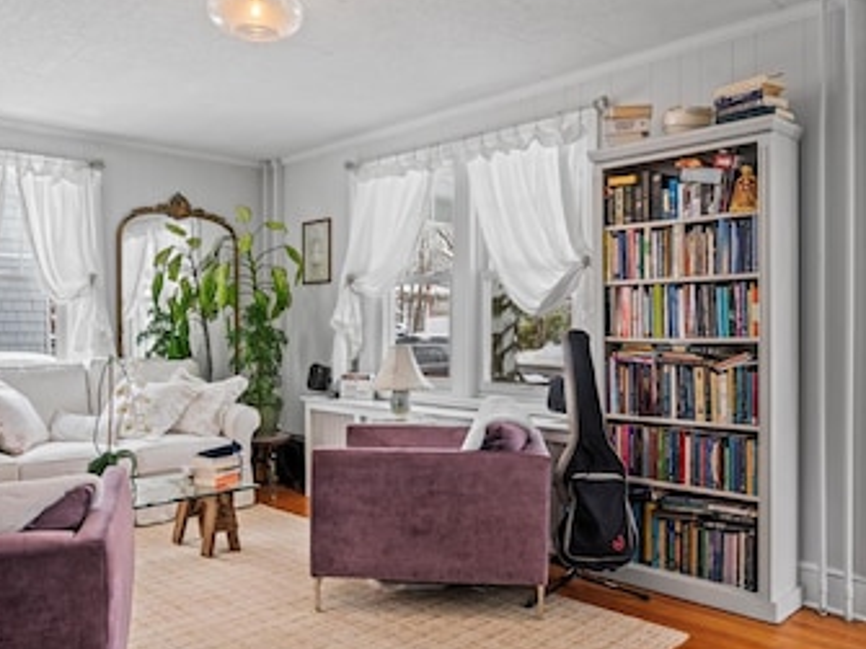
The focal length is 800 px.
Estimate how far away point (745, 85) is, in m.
3.197
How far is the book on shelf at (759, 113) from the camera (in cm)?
321.7
